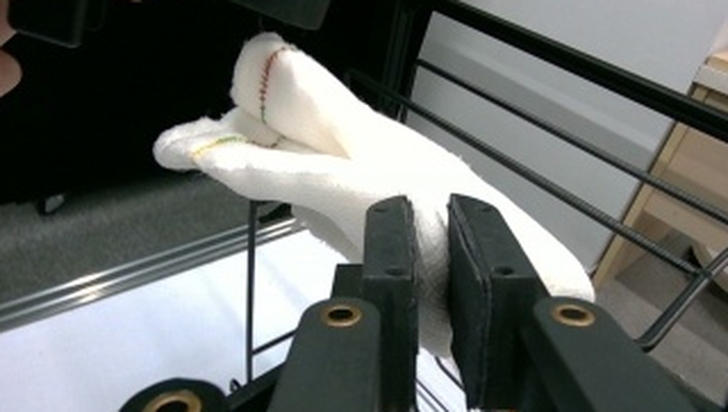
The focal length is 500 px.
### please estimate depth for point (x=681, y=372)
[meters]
1.26 metres

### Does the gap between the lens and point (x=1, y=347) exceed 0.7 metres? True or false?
false

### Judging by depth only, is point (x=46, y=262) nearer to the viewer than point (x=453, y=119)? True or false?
true

